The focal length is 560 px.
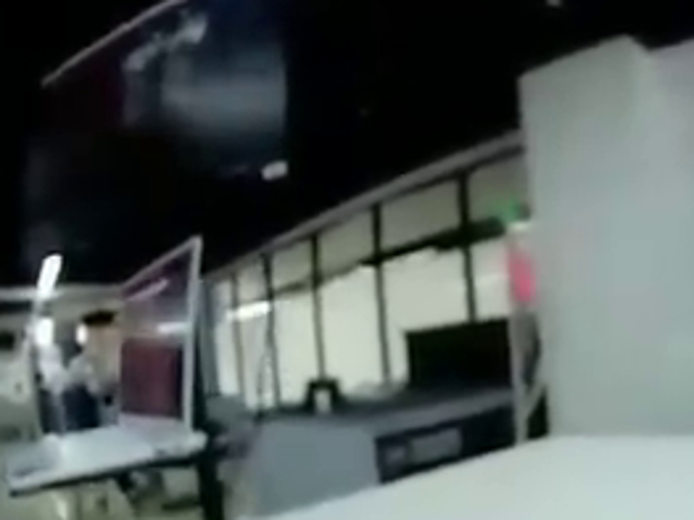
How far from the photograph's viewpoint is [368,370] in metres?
4.806

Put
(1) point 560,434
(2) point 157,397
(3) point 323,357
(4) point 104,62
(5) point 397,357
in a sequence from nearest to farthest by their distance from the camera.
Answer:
(2) point 157,397 < (4) point 104,62 < (1) point 560,434 < (5) point 397,357 < (3) point 323,357

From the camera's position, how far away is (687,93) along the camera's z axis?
243.2cm

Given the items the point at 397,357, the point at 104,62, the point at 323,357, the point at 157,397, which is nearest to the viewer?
the point at 157,397

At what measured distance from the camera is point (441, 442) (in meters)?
2.493

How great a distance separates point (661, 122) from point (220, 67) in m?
2.490

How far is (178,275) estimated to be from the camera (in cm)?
73.4

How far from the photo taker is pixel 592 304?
261.3 cm

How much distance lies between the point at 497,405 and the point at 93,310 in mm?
4158

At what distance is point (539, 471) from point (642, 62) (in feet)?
8.303

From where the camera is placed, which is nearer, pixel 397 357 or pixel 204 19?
pixel 204 19

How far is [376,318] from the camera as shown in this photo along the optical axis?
480.4cm

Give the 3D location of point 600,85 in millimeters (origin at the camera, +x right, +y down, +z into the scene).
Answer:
(1274, -987, 2697)

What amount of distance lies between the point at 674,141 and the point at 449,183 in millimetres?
2032

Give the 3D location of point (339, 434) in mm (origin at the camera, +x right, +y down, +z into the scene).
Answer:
(-52, 757, 2404)

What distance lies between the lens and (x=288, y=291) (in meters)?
5.754

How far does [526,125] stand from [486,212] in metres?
1.071

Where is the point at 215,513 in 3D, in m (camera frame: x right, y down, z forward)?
(-0.228, 0.376, 0.804)

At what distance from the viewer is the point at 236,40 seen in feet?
2.328

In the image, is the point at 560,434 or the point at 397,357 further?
the point at 397,357

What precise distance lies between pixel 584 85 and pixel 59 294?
5120 millimetres

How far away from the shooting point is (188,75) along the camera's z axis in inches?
29.11

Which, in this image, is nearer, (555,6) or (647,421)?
(647,421)
